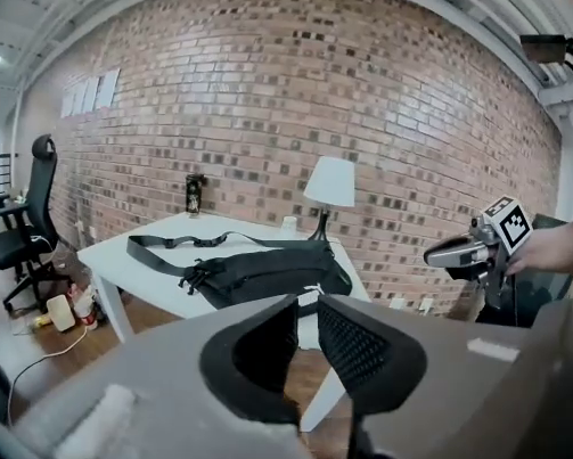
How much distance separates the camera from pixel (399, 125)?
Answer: 648 millimetres
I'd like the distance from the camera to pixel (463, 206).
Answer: 719 millimetres
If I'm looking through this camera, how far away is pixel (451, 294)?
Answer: 886 millimetres
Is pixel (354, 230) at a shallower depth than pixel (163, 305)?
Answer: nope
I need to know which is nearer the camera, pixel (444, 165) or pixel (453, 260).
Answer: pixel (453, 260)
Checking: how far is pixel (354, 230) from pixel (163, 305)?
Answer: 803 millimetres
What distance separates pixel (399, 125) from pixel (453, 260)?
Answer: 763 millimetres
